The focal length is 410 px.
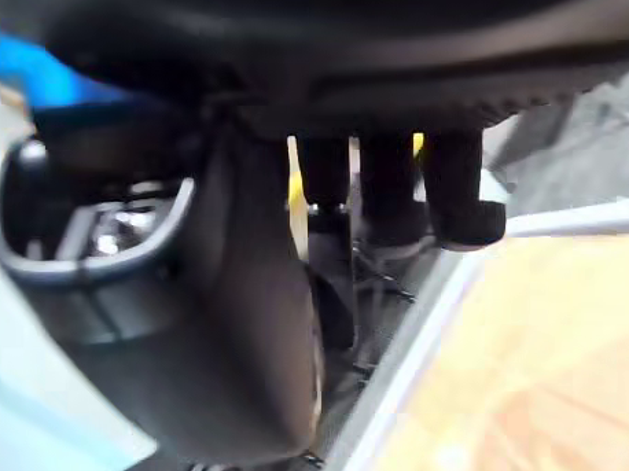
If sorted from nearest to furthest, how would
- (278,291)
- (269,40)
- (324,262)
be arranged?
1. (269,40)
2. (278,291)
3. (324,262)

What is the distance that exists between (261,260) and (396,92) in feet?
0.106

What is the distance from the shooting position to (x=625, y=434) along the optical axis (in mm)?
180

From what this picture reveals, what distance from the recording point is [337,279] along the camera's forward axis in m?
0.137

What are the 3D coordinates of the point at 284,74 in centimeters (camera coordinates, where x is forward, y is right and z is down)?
(5.3, -0.4, -2.0)

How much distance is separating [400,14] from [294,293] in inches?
2.01

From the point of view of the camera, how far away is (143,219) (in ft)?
0.168

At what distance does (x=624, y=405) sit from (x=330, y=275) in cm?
15.4

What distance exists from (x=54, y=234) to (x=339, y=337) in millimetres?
93

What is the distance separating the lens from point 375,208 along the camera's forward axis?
127 mm

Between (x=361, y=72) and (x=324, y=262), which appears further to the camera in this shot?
(x=324, y=262)

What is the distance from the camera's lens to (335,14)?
4.6cm

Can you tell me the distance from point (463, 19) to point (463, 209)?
0.077 metres

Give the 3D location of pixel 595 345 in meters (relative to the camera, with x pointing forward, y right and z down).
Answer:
(0.211, 0.141, 0.055)

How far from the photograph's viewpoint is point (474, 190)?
0.117m

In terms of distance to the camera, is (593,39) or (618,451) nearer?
(593,39)

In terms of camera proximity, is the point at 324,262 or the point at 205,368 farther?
the point at 324,262

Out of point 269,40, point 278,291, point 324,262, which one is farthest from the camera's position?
point 324,262

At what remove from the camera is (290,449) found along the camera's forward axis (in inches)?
3.40

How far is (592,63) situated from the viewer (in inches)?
2.19

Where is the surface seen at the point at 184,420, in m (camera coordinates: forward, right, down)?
(0.070, -0.021, 0.030)

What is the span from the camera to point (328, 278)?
13.6 centimetres

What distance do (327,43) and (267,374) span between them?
53 millimetres
